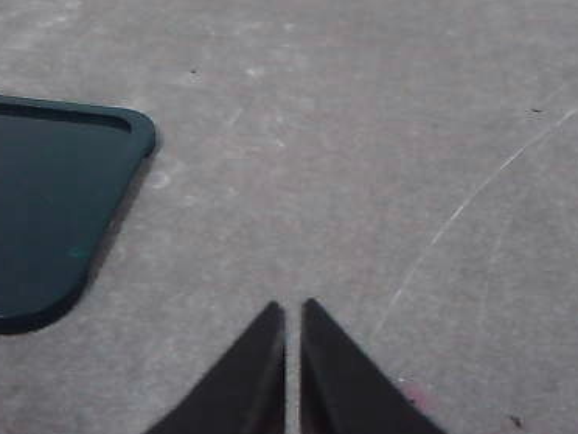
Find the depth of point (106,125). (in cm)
In this image, the depth of point (106,125) is roughly 38.7 centimetres.

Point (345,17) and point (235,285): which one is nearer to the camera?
Looking at point (345,17) and point (235,285), what sits nearer the lens is point (235,285).

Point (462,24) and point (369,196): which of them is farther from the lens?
In terms of distance to the camera, between point (462,24) and point (369,196) the larger belongs to point (462,24).

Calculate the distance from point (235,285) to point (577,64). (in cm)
In the real scene, point (235,285) and point (577,64) are separated by 35.0 centimetres, point to point.

